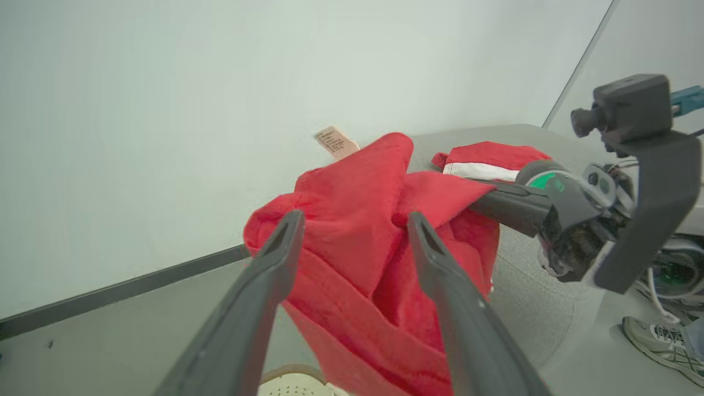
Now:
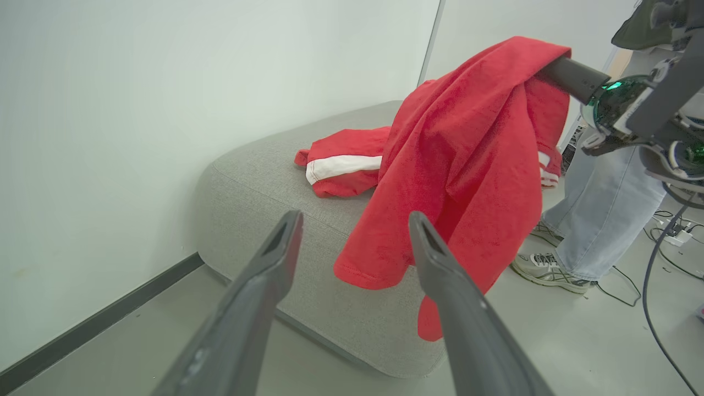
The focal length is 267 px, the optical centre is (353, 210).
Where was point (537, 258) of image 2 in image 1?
[657, 330]
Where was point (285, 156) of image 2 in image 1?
[421, 155]
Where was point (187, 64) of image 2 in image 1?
[365, 68]
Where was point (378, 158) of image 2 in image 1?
[515, 173]
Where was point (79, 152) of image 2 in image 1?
[280, 121]
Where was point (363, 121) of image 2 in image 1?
[494, 140]
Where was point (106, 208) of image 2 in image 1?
[281, 166]
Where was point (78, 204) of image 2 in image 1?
[267, 158]
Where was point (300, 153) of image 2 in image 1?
[439, 154]
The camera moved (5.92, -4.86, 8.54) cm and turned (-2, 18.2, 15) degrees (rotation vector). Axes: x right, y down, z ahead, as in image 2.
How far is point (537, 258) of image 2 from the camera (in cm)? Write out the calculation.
In image 1: (657, 330)
Lens distortion: too large to triangulate
Estimated depth: about 88.8 cm
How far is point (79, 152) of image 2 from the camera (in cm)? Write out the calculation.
In image 1: (280, 121)
Lens distortion: too large to triangulate
Estimated depth: about 38.3 cm
